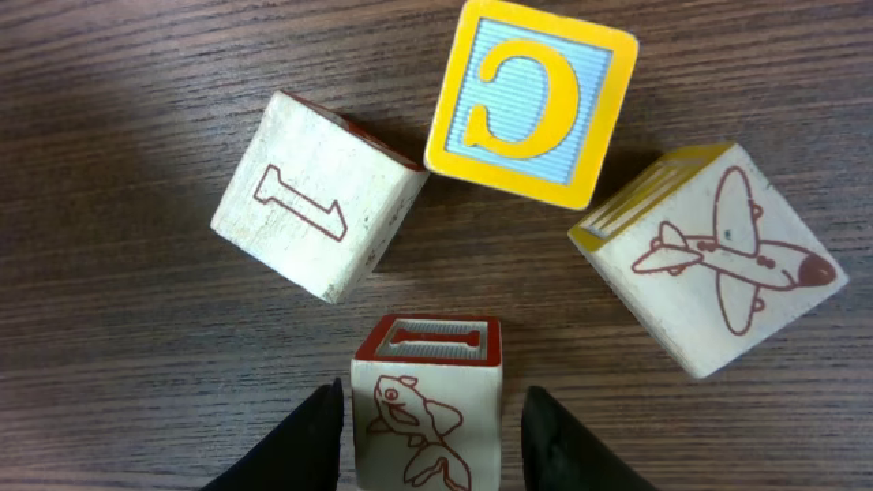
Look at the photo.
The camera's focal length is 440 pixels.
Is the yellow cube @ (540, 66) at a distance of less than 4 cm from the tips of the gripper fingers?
No.
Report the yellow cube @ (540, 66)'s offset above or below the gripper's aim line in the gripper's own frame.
0.068 m up.
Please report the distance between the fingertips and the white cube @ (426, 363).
0.016 m.
